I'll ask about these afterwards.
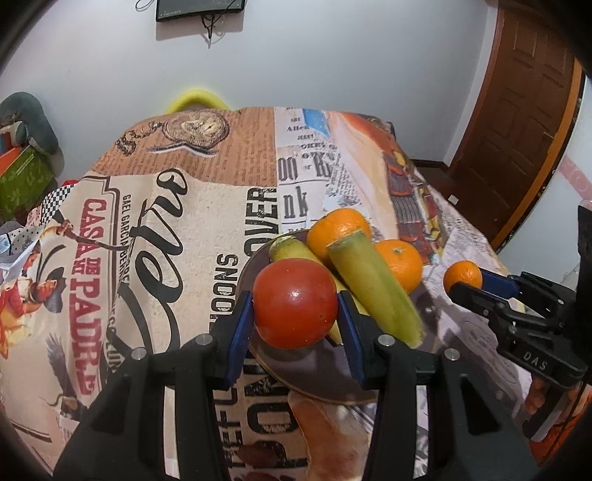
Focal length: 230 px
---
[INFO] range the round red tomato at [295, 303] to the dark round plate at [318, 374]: 8.7 cm
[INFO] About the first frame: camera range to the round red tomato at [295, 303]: 10.1 cm
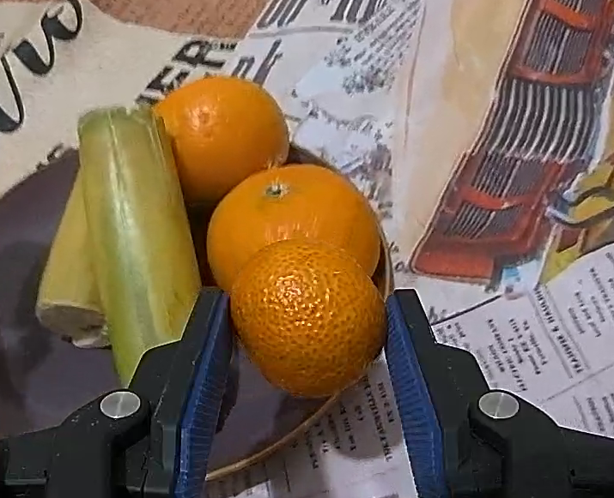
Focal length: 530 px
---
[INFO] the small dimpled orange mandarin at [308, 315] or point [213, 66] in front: the small dimpled orange mandarin at [308, 315]
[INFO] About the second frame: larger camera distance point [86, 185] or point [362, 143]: point [362, 143]
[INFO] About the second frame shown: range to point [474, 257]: 20.8 cm
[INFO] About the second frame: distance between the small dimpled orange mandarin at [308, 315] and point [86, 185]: 10.8 cm
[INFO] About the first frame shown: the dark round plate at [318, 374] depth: 14.7 cm
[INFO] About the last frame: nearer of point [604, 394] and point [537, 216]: point [604, 394]
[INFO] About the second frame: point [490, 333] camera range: 18.6 cm
